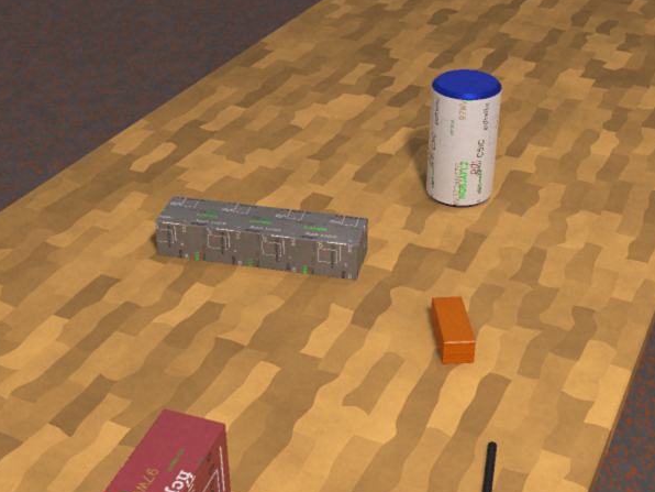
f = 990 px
Measured in 3D, the distance from the box at 453,330 to the point at 120,484 is 32.5 cm.
The depth of the can at 463,137 is 94.0 cm.
From where the picture was taken, the point at 212,456 is about 57.5 cm away.
Looking through the camera, the point at 453,390 is about 75.4 cm away.
The vector from the point at 453,390 to the can at 463,137 has a length of 28.4 cm.
The 3D distance between the point at 125,312 and the point at 212,456 comes to 29.3 cm.
The range from the camera to the point at 125,312 is 84.1 cm.
The estimated depth of the box at 453,330 from the camera is 78.1 cm.
